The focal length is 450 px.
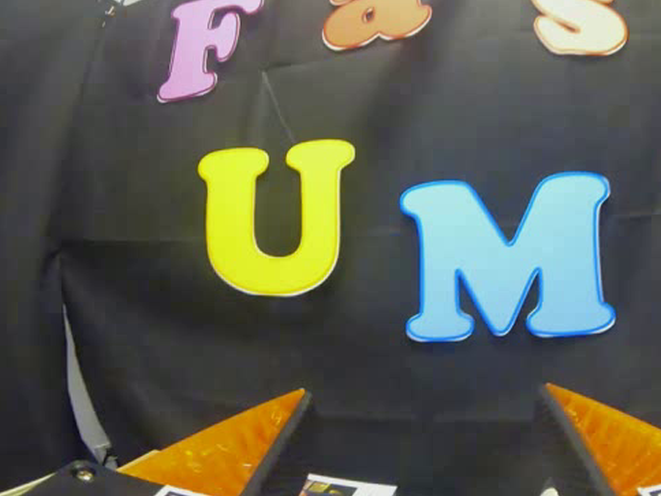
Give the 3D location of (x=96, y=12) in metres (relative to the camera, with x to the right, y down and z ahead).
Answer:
(-0.864, -0.872, 1.183)

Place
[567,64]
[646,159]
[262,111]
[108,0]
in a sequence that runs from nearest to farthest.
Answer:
[646,159], [567,64], [262,111], [108,0]

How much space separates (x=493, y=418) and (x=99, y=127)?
1.241m

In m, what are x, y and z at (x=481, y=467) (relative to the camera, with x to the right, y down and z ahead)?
(0.231, 0.433, 0.643)

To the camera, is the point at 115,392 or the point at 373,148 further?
the point at 115,392

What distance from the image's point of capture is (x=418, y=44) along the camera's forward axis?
76.7 cm

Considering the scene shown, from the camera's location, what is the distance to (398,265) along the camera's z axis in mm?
740

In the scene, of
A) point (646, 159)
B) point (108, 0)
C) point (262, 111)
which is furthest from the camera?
point (108, 0)

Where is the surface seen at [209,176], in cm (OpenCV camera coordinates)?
(-26.1, -16.7, 92.1)

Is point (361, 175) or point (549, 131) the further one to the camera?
point (361, 175)

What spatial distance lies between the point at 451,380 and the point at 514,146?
45.5 cm

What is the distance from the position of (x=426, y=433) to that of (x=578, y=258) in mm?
418

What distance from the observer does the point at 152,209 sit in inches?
38.69

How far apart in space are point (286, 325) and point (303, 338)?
4.3 cm

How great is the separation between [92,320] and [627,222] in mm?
1193

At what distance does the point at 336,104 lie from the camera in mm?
826

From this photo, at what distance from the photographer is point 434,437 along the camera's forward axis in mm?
684

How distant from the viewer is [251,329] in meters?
0.842

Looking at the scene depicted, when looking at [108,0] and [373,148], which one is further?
[108,0]

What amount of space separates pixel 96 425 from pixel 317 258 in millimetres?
897

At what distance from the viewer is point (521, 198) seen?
26.03 inches

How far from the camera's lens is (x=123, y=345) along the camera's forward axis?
978mm

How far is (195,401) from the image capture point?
88.3 centimetres
